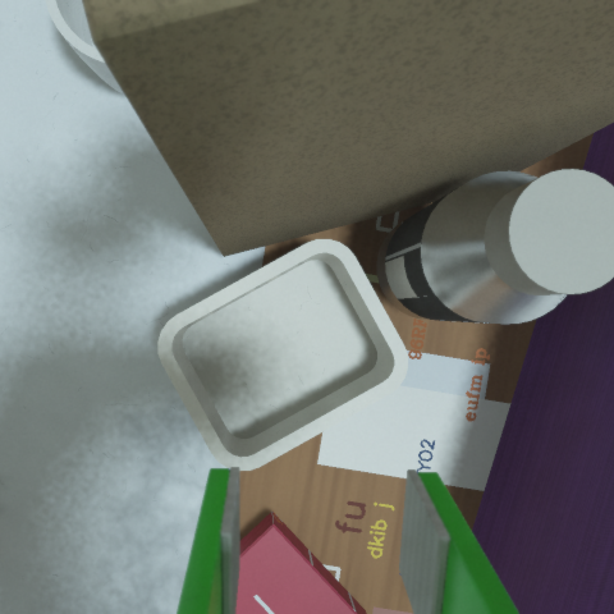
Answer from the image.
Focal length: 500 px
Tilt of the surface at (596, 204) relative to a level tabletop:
0°
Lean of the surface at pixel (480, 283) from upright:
27°
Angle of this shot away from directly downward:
6°
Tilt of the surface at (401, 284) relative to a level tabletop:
90°
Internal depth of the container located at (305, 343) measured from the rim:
0.026m
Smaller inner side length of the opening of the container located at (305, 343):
0.054m
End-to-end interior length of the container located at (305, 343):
0.072m
